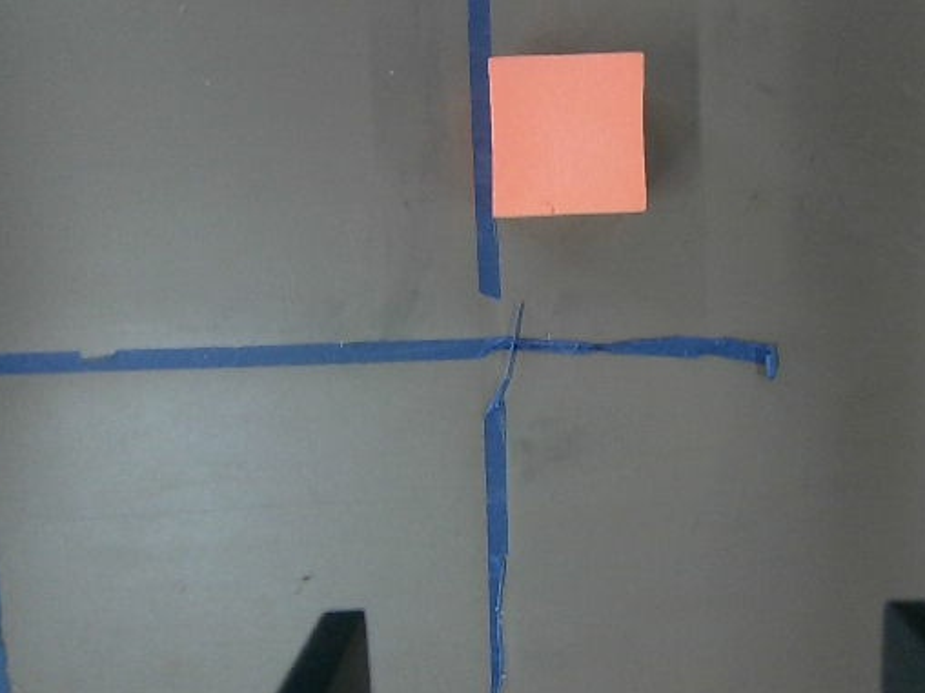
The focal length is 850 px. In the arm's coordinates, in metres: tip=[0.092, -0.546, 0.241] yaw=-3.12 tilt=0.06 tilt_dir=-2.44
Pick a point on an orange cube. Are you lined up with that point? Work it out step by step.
Orange cube: at (567, 110)
Spot straight below the gripper: (565, 408)
Gap right in the picture ≈ 0.001 m
Gap up in the picture ≈ 0.128 m
Picture right, in the arm's axes = (cos(yaw), sin(yaw)) = (cos(-3.12), sin(-3.12)) = (-1.000, -0.022)
Picture up, in the arm's axes = (-sin(yaw), cos(yaw)) = (0.022, -1.000)
Move = gap right × picture right + gap up × picture up = 0.001 × (-1.000, -0.022) + 0.128 × (0.022, -1.000) = (0.002, -0.128) m
Goal = tip + move = (0.092, -0.546) + (0.002, -0.128) = (0.094, -0.674) m
Distance to move = √(0.002² + (-0.128)²) = 0.128 m
Lined up (within 0.02 m)? 0.128 ≥ 0.02, so no
